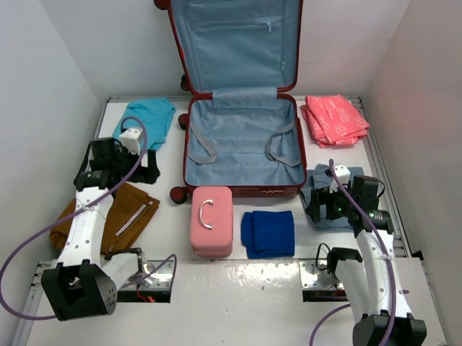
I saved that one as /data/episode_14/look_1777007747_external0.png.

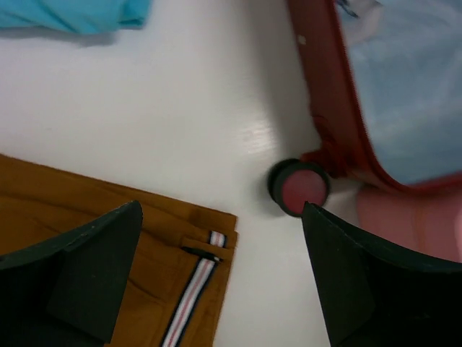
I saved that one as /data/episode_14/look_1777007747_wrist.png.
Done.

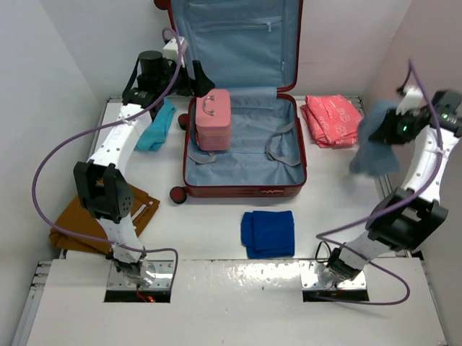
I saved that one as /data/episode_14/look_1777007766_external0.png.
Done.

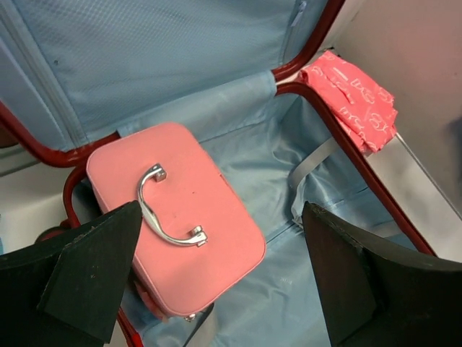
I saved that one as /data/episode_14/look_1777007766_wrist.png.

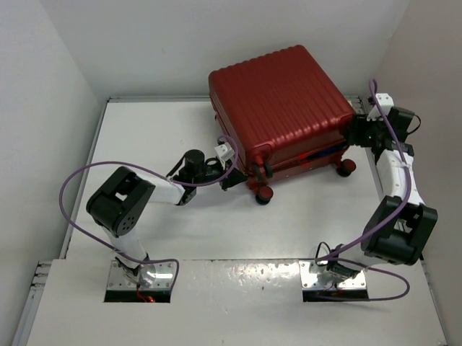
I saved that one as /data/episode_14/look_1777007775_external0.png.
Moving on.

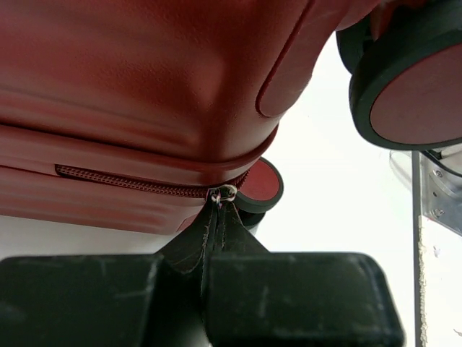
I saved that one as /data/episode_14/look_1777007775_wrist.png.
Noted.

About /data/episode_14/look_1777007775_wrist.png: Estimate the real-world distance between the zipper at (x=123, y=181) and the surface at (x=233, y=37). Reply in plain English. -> That's roughly 3.4 inches.
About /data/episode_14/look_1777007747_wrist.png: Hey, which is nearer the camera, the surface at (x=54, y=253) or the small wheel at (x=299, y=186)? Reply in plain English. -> The surface at (x=54, y=253) is in front.
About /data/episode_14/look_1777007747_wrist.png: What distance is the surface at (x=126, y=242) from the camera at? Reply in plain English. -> Roughly 5.0 inches from the viewpoint.
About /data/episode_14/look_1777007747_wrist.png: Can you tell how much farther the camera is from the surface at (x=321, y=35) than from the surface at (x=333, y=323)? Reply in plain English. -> 4.6 inches.
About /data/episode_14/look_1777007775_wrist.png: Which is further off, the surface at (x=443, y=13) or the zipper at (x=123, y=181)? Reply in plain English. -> The zipper at (x=123, y=181) is the more distant one.
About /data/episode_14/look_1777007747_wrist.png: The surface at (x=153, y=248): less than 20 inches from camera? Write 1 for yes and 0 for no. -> 1
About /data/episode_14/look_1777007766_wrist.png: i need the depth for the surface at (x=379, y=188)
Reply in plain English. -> The depth is 18.0 inches.
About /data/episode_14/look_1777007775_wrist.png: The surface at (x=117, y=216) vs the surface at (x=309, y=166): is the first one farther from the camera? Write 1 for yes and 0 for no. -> 0
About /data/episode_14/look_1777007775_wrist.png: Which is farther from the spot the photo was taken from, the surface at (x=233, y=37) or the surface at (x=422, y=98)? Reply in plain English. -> The surface at (x=422, y=98), it's more distant.
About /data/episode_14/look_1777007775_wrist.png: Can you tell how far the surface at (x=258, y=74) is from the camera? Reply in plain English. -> About 3.0 inches.
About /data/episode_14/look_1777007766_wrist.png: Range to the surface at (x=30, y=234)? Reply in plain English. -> Close to 15.0 inches.
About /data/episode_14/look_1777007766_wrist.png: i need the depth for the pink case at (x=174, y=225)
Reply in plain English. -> Around 11.0 inches.
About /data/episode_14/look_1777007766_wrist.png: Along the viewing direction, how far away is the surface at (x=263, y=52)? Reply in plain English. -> The surface at (x=263, y=52) sits about 16.4 inches away.
